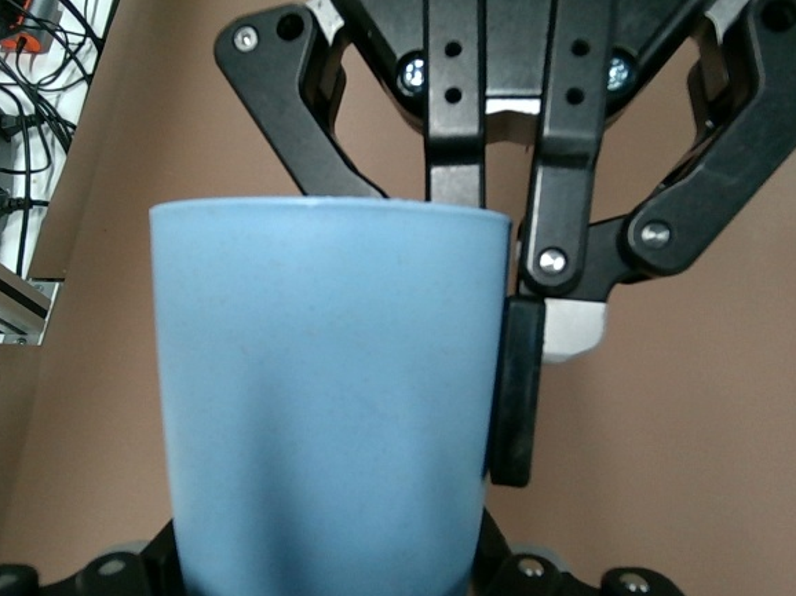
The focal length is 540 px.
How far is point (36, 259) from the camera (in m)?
0.582
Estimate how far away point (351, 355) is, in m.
0.083
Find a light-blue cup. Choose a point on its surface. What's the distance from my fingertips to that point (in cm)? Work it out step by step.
Where the fingertips would meet: at (339, 504), depth ≈ 16.4 cm
Light-blue cup: at (331, 325), depth ≈ 8.1 cm
Forward = object depth - fingertip depth = 8.1 - 16.4 = -8.3 cm
Right of the fingertips ≈ 0.4 cm
Down from the fingertips ≈ -5.9 cm
Total distance = sqrt(forward^2 + right^2 + down^2) = sqrt((-8.3)^2 + 0.4^2 + (-5.9)^2) = 10.2 cm
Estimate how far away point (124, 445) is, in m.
0.500
